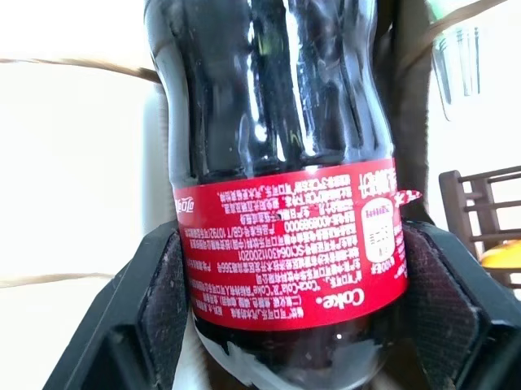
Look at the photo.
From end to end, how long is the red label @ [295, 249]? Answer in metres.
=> It measures roughly 0.053 metres.
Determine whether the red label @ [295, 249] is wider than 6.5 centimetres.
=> no
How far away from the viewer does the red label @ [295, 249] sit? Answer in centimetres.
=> Looks like 6.3 centimetres.
